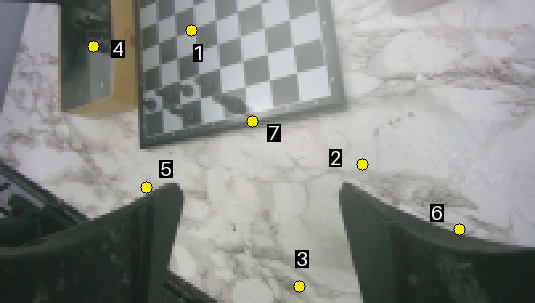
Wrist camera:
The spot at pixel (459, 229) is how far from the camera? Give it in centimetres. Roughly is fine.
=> About 24 centimetres
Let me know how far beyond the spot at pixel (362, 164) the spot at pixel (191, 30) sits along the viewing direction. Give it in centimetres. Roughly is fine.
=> About 8 centimetres
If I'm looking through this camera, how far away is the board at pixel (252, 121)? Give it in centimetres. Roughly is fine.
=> About 32 centimetres
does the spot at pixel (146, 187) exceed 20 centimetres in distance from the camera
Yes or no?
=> Yes
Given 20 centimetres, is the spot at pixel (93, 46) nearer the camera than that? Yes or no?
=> No
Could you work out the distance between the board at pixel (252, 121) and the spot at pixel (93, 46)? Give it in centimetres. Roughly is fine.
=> About 33 centimetres
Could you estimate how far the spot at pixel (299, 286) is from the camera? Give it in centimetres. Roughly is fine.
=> About 30 centimetres
